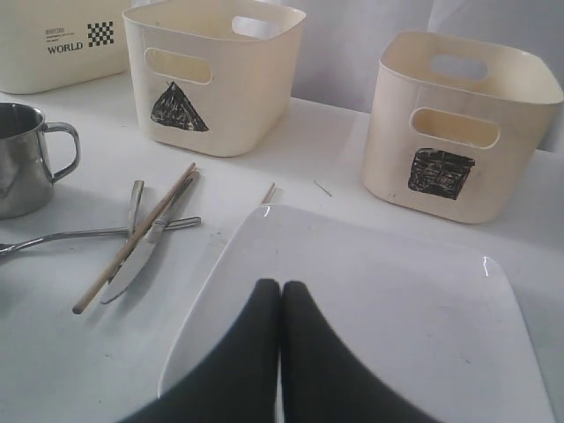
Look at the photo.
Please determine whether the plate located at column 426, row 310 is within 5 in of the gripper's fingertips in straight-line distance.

no

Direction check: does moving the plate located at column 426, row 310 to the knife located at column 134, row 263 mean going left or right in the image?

left

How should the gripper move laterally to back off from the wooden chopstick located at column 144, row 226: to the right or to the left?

right

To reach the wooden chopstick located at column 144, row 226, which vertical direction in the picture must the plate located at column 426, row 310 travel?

up

